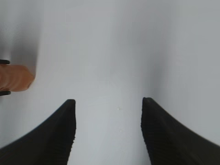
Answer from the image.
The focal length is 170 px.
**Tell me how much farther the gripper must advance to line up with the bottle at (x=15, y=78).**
Around 224 millimeters to go.

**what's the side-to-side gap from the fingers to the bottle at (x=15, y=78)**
That's 190 millimeters to the left.

